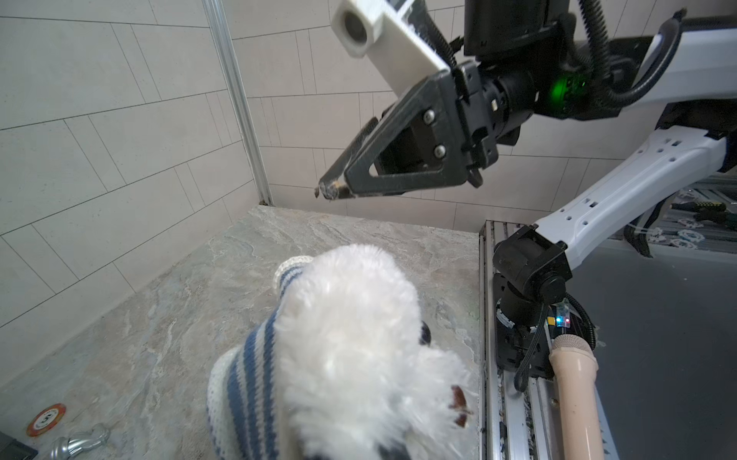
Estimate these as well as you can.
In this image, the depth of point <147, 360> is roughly 17.3 in.
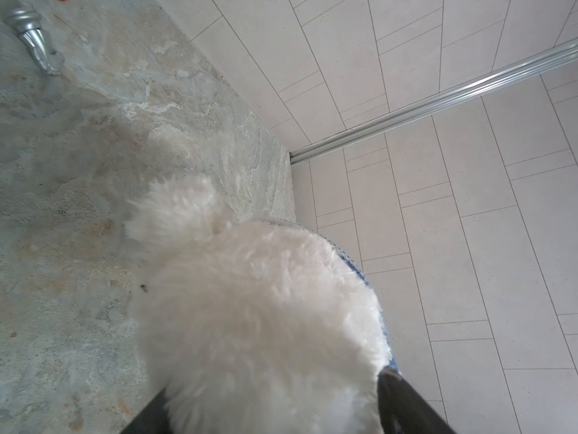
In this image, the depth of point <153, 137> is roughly 15.1 in.
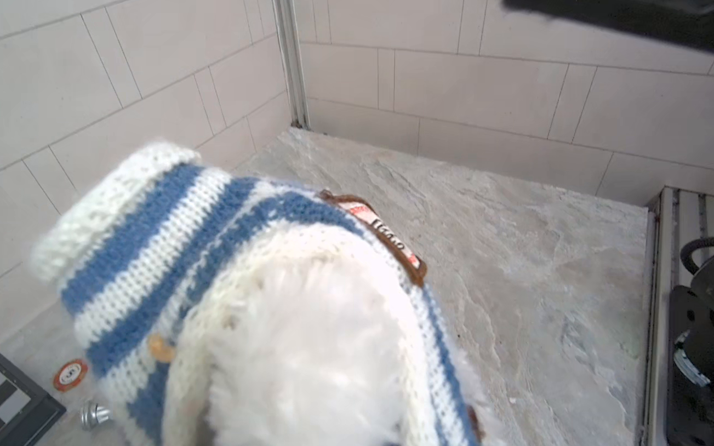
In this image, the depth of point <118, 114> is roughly 21.9 in.
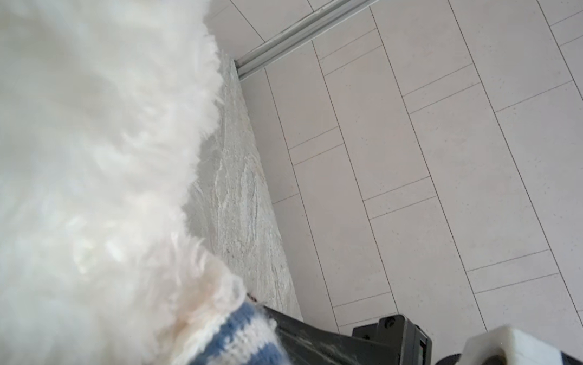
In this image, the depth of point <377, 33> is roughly 31.1 in.
